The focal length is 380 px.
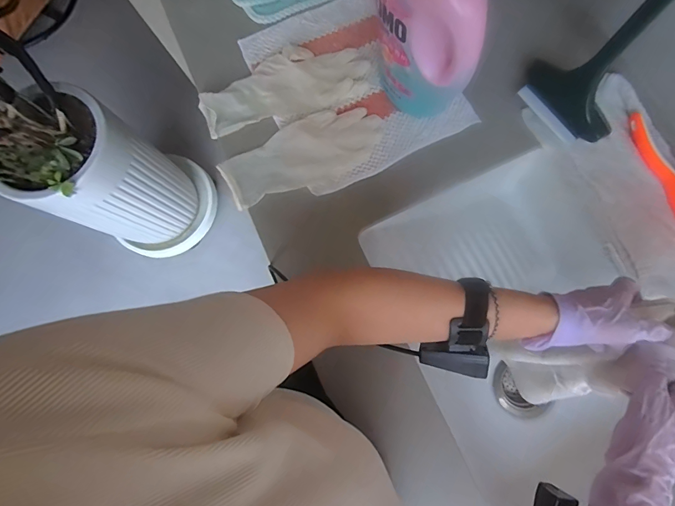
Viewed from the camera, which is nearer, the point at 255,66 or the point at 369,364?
the point at 369,364

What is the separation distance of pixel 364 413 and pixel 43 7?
178.3cm

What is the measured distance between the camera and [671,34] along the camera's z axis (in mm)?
432

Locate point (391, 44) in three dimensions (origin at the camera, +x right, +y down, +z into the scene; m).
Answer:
(0.068, -0.261, 0.457)

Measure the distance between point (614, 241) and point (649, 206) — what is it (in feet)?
0.215

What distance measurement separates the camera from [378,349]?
50.9 centimetres

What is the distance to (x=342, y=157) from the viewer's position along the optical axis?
54.6 centimetres

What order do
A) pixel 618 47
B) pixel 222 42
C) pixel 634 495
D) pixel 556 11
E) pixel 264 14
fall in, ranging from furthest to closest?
pixel 222 42
pixel 264 14
pixel 556 11
pixel 618 47
pixel 634 495

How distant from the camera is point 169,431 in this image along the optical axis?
16.7cm

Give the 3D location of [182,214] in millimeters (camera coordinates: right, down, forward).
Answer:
(-500, -131, 1288)

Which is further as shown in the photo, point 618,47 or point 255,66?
point 255,66

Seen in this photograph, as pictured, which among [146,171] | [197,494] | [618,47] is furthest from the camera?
[146,171]

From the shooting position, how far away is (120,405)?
156 mm

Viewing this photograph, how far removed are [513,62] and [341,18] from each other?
28.9cm

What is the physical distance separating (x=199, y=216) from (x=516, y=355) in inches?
43.56

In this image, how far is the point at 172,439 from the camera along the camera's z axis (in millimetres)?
167

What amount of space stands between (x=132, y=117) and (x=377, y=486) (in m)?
2.061

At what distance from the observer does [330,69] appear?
56.7 centimetres

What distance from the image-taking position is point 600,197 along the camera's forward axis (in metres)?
0.496

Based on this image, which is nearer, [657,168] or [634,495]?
[634,495]

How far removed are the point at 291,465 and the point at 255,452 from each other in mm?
24

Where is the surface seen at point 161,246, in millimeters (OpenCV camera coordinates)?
(-581, -29, 1334)

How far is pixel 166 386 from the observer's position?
0.172m
